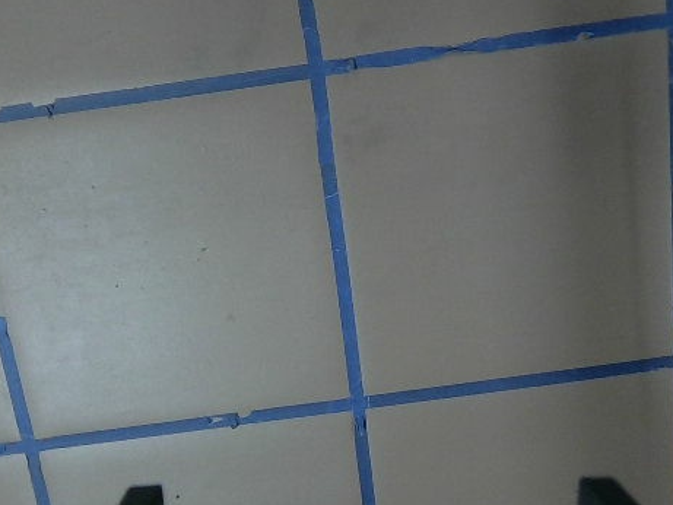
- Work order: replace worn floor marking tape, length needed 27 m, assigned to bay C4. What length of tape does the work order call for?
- The work order calls for 27 m of tape.
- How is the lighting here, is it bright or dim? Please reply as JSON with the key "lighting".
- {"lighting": "dim"}
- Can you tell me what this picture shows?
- It shows a plain, greyish-beige surface marked off with crossing strips of blue tape, with two dark shapes poking in at the bottom edge.
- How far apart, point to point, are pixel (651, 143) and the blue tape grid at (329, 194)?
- 223 millimeters
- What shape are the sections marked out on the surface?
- They are roughly rectangular.
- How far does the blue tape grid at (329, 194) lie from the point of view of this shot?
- 468 millimeters
